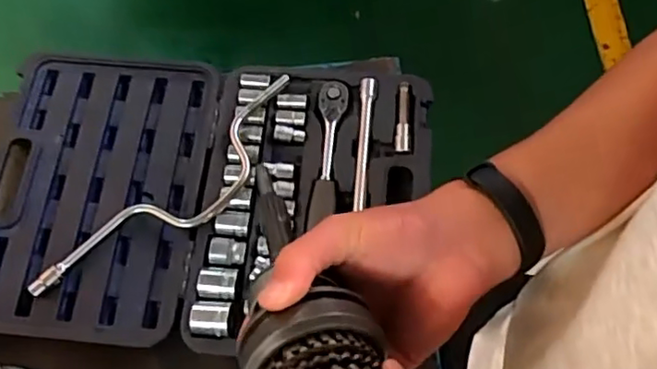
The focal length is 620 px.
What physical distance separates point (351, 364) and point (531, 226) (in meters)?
0.134

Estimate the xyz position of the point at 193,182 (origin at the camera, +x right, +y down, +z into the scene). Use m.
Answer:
(-0.171, -0.003, 0.785)

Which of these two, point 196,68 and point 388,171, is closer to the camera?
point 388,171

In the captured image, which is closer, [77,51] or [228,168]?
[228,168]

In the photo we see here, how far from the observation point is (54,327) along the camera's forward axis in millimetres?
721

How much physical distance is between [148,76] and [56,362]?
0.381m

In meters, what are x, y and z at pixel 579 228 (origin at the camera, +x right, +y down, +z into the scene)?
(0.146, 0.026, 0.361)

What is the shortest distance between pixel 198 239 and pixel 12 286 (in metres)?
0.234

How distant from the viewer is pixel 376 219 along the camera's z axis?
1.056ft

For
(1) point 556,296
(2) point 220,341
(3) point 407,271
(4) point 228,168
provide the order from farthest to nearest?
(4) point 228,168
(2) point 220,341
(1) point 556,296
(3) point 407,271

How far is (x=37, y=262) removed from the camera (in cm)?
75.7

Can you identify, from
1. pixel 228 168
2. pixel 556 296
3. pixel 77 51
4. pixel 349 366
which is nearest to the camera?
pixel 349 366

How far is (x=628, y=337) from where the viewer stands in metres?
0.245

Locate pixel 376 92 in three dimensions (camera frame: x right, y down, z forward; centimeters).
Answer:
(6.1, -11.8, 79.4)

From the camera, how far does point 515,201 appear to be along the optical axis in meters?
0.337

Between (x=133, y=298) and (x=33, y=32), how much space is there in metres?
1.496

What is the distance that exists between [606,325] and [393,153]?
1.698 feet

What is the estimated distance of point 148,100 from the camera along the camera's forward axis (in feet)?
2.750

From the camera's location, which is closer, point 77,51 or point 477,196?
point 477,196

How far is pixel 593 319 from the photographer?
0.268 meters

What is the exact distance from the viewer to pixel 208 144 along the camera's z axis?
80.0 centimetres

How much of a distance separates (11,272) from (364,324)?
0.617 m

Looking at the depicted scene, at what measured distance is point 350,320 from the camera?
28.1cm
